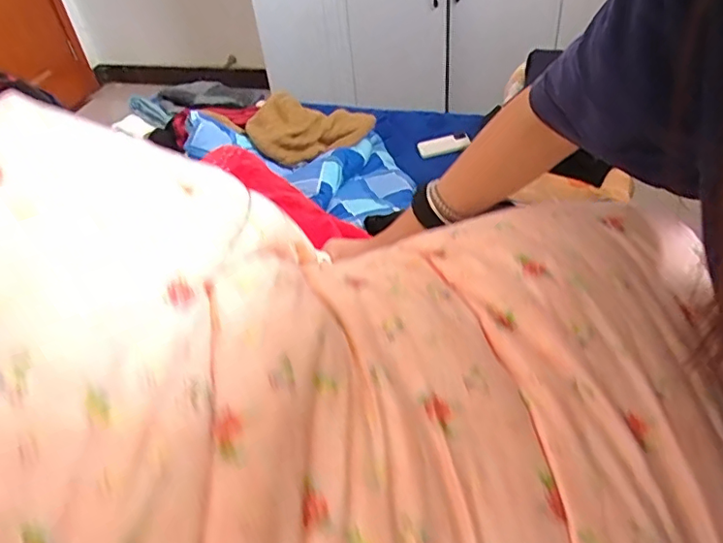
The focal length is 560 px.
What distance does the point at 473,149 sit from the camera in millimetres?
550

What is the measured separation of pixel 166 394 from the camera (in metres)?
0.264

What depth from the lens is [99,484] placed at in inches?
9.28

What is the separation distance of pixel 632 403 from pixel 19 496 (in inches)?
13.07

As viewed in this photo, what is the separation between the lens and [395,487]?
11.44 inches

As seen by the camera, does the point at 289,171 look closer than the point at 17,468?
No

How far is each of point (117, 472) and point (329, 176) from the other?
1.125m

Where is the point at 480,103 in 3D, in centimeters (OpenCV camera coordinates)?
(43.7, -61.9, 206.7)

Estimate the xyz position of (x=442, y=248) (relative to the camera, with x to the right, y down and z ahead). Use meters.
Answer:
(0.066, -0.019, 0.458)

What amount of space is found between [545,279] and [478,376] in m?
0.098

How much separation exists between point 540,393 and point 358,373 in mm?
118

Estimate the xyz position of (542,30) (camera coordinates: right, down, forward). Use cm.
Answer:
(65.2, -86.9, 202.0)

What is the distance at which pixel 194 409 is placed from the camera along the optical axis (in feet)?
0.886

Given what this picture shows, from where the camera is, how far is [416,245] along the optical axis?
50.2 centimetres

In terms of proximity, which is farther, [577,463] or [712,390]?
[712,390]

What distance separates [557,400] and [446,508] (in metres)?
0.105

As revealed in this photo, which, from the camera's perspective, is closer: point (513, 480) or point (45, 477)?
point (45, 477)

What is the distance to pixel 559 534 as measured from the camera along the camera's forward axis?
304 millimetres

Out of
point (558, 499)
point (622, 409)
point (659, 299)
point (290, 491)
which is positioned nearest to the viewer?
point (290, 491)

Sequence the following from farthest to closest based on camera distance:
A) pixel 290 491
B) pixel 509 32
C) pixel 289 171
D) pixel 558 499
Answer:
pixel 509 32
pixel 289 171
pixel 558 499
pixel 290 491

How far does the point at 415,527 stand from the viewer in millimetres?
285

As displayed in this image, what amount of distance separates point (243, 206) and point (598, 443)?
0.939 feet

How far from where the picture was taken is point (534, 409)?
344mm
